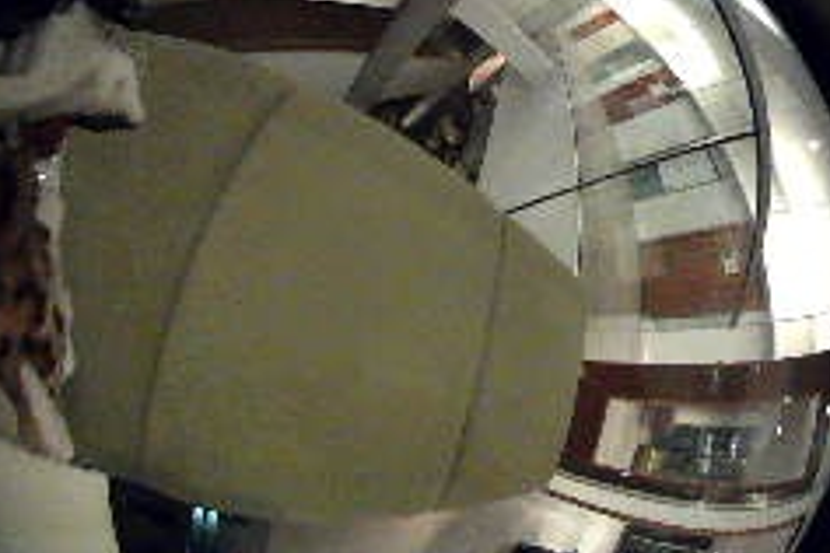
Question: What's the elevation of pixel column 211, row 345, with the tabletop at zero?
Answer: It's 0.0 centimeters up.

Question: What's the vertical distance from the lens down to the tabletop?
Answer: The camera is at 38.9 centimeters.

